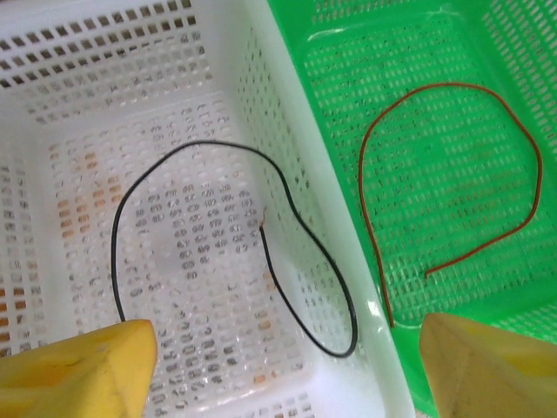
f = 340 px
Q: If the robot kept only the left half of the image, would the part of the white basket at pixel (109, 83) still be visible?
(A) no
(B) yes
A: (B)
Q: Swinging the camera right or left would put the green basket at pixel (449, 170) farther from the centre of view. Which is it?
(A) left
(B) right
A: (A)
